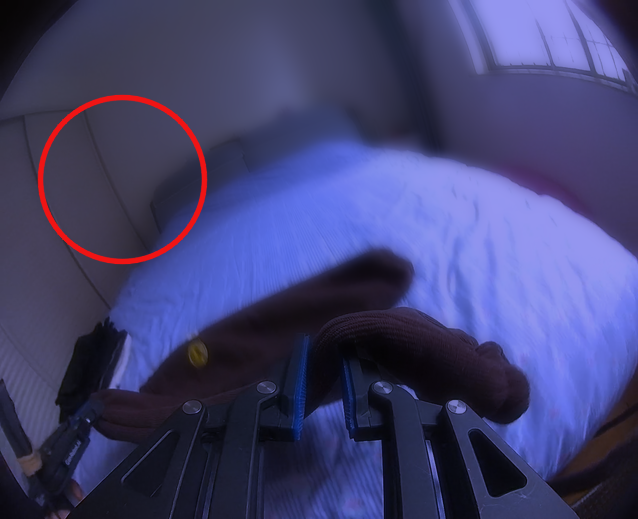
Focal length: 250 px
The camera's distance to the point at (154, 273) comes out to 93.1 cm.
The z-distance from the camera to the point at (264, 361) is 33.9 cm.
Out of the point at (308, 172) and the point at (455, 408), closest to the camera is the point at (455, 408).
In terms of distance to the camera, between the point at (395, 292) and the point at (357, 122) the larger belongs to the point at (357, 122).
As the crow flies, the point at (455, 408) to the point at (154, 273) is 118.7 cm.
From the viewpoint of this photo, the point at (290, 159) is 149.5 cm away.
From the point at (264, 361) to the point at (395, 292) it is 22.2 cm.
